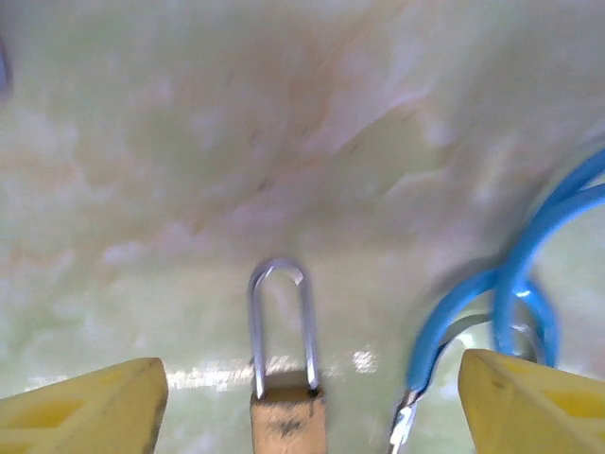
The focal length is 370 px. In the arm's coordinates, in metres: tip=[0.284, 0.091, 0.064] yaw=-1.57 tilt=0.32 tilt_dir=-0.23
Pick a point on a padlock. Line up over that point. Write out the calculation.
Padlock: pixel (287, 420)
Spot straight below the gripper: (299, 301)
Error right in the picture ~ -0.007 m
Error up in the picture ~ -0.045 m
Picture right, in the arm's axes = (cos(yaw), sin(yaw)) = (cos(-1.57), sin(-1.57)) = (0.001, -1.000)
Picture up, in the arm's axes = (-sin(yaw), cos(yaw)) = (1.000, 0.001)
Move = error right * picture right + error up * picture up = -0.007 * (0.001, -1.000) + (-0.045) * (1.000, 0.001) = (-0.045, 0.007) m
New position = tip + move = (0.284, 0.091) + (-0.045, 0.007) = (0.239, 0.098) m
Distance to move = sqrt((-0.045)**2 + 0.007**2) = 0.046 m
Lined up to begin with (within 0.02 m)? 0.046 >= 0.02, so no
